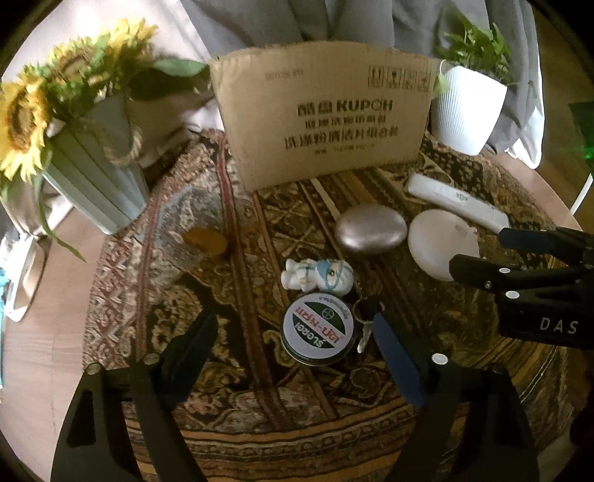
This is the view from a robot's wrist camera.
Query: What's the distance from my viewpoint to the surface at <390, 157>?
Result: 9.7 inches
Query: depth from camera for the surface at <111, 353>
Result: 5.6 inches
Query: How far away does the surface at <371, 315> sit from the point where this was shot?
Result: 5.8 inches
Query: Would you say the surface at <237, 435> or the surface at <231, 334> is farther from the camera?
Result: The surface at <231, 334>
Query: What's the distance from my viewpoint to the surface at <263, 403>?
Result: 4.8 inches
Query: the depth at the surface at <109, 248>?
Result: 8.7 inches
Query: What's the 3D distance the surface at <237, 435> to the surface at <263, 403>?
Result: 1.2 inches
